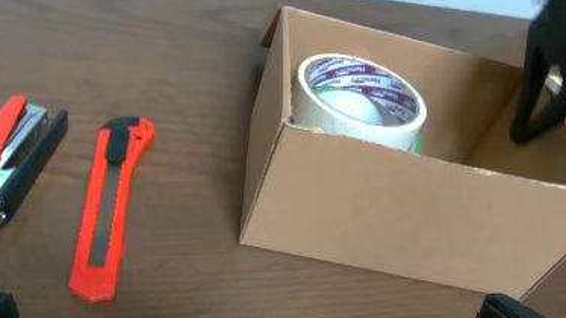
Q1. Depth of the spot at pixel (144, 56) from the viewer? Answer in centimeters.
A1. 42.6 centimeters

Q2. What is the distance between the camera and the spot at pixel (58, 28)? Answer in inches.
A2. 16.6 inches

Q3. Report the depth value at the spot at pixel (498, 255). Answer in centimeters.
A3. 31.4 centimeters

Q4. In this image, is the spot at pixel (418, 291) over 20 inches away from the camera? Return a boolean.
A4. False

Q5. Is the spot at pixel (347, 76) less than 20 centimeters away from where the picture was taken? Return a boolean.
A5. False

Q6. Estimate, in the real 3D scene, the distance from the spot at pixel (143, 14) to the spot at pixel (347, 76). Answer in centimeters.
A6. 25.3 centimeters

